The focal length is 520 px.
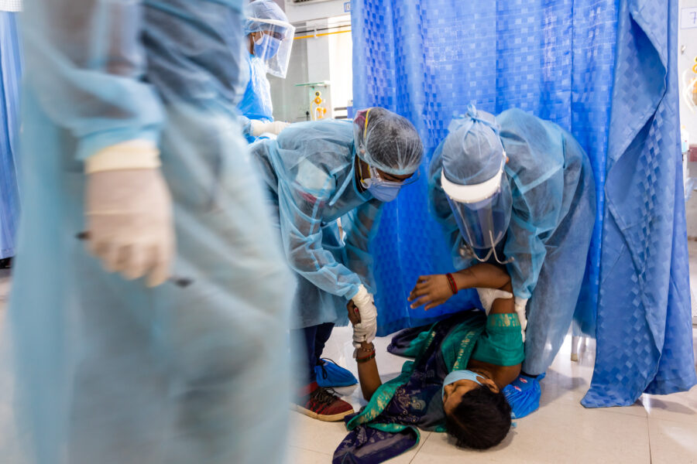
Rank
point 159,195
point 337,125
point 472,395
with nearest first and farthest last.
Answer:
1. point 159,195
2. point 472,395
3. point 337,125

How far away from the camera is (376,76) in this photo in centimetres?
199

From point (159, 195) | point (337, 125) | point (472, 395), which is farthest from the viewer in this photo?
point (337, 125)

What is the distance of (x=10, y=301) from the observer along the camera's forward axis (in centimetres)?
69

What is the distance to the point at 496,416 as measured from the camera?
1432 mm

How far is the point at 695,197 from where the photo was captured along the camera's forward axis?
424 centimetres

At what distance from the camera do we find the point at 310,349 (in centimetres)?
186

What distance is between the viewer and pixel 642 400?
1.75 meters

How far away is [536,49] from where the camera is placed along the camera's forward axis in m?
1.86

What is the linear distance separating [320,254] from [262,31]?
153 cm

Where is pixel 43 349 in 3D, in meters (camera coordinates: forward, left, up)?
(0.68, 0.39, -0.15)

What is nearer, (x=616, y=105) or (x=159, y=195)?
(x=159, y=195)

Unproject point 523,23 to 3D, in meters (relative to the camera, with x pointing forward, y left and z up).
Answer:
(1.87, -0.62, 0.74)

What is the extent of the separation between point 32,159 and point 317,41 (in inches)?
199

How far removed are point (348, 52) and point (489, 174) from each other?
165 inches

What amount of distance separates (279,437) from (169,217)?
0.33m

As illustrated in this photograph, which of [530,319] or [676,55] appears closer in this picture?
[676,55]

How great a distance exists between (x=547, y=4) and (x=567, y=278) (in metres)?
0.95

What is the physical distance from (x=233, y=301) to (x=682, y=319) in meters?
1.53

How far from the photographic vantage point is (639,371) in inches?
65.3

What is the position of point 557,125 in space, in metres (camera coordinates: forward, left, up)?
(1.80, -0.72, 0.37)

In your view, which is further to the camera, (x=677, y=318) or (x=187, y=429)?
(x=677, y=318)

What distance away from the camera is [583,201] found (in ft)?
5.81
